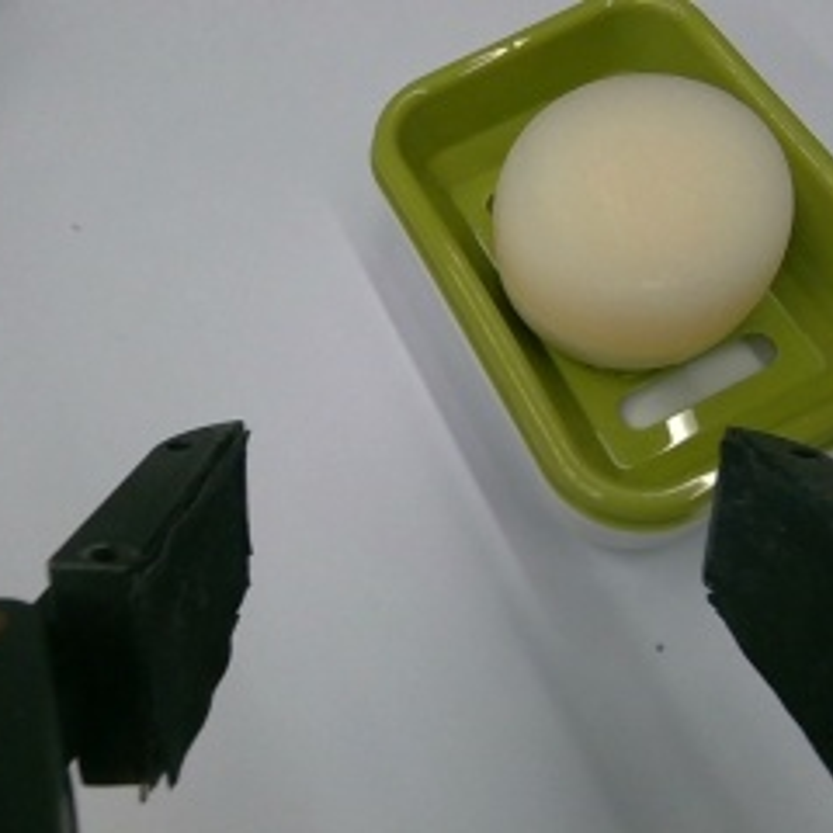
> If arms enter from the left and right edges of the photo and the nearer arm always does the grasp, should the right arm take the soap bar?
Yes
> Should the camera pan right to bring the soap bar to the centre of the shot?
Yes
